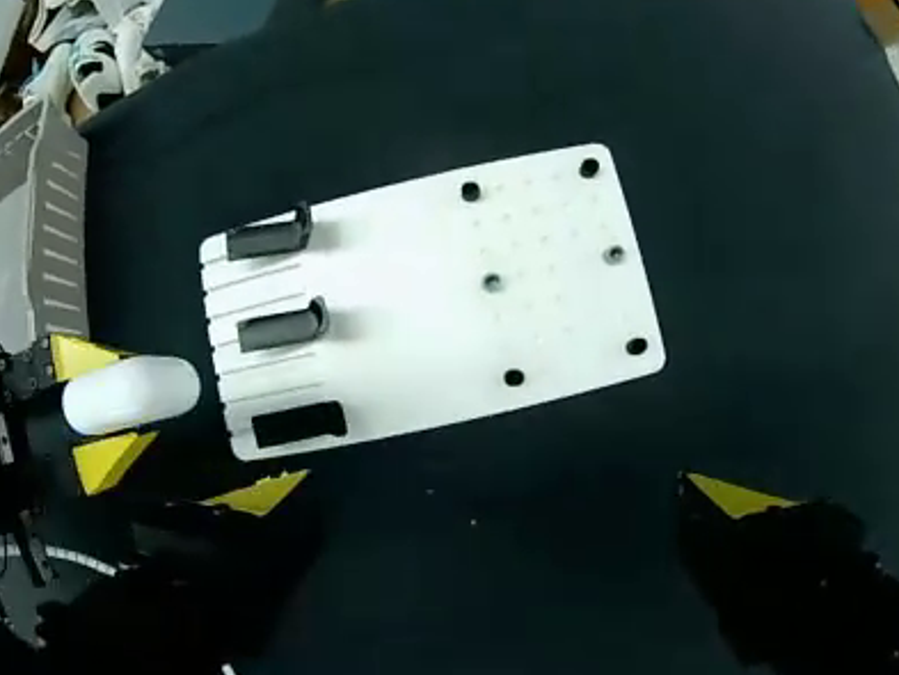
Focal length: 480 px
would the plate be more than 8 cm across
yes
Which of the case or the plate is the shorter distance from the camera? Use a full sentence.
Comparing the case and the plate, the smaller distance from the camera belongs to the case.
